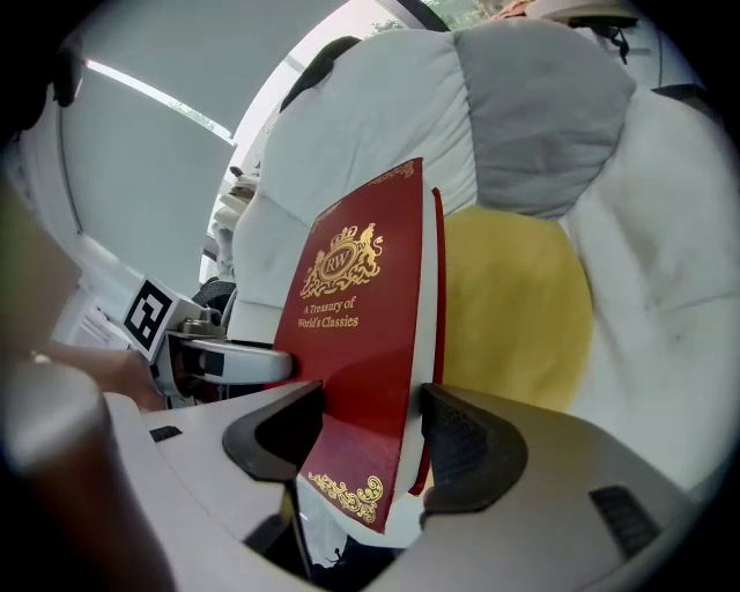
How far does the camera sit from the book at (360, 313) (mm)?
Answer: 103
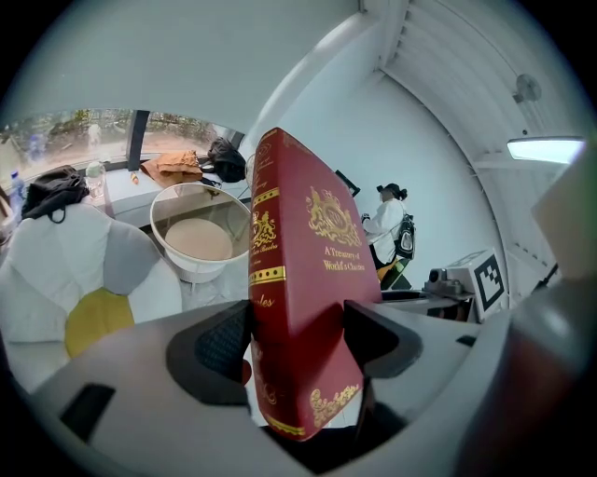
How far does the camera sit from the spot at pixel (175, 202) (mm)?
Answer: 697
